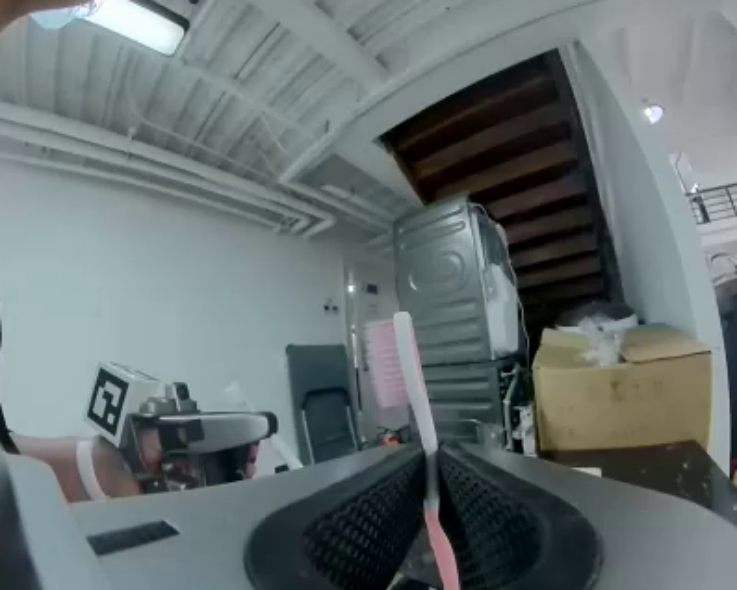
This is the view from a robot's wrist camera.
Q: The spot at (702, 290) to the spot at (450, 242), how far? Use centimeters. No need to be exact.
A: 108 cm
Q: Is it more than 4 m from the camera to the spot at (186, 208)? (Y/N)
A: N
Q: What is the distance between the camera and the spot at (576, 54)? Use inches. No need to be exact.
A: 40 in
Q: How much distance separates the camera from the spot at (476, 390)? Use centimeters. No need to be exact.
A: 114 cm
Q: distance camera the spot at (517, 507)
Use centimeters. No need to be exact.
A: 5 cm
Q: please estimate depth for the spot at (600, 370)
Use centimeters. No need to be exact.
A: 59 cm
